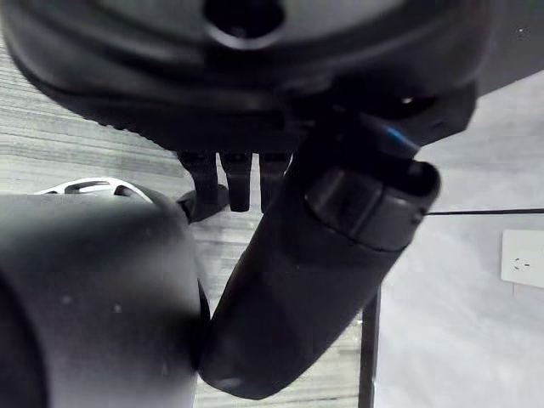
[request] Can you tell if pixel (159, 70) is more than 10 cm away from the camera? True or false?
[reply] false
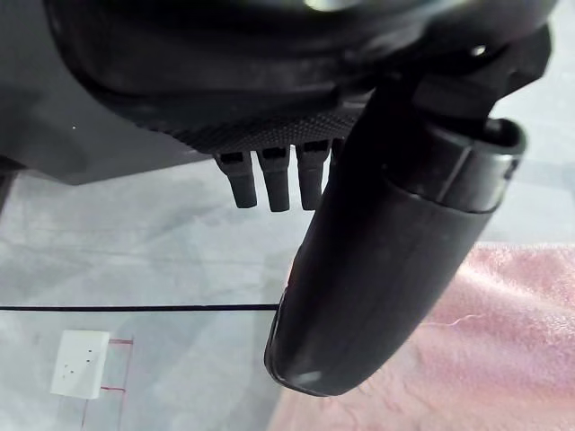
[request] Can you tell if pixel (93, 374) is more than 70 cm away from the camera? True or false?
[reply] false
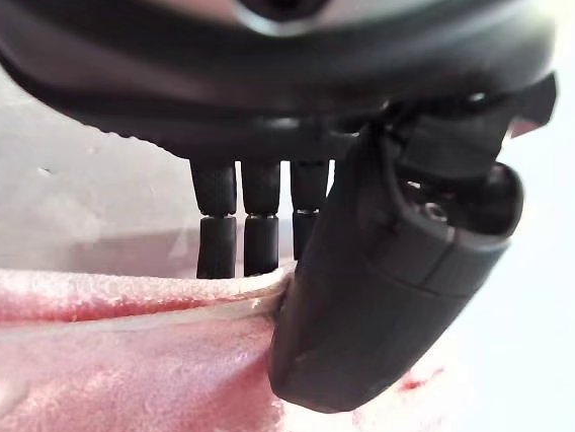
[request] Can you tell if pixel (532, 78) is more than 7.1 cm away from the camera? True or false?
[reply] false
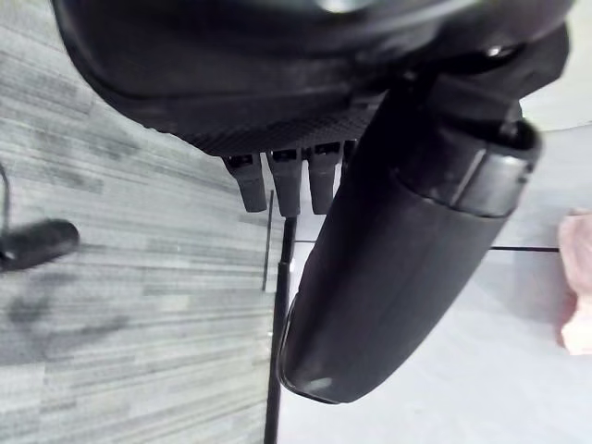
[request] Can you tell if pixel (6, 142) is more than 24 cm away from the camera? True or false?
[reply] true
